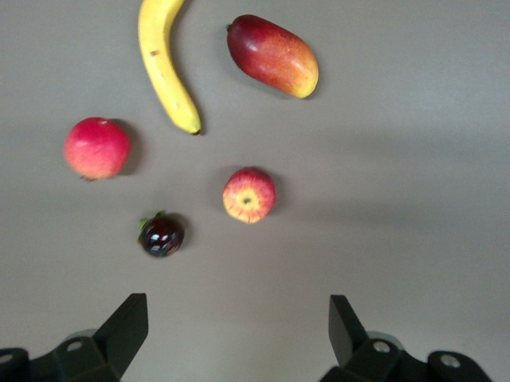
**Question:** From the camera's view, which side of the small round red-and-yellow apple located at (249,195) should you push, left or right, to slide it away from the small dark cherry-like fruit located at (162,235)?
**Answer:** left

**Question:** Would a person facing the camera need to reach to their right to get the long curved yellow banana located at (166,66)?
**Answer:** yes

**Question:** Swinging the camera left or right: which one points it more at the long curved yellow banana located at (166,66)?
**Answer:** left

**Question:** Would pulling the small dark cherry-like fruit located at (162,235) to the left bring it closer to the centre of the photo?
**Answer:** no

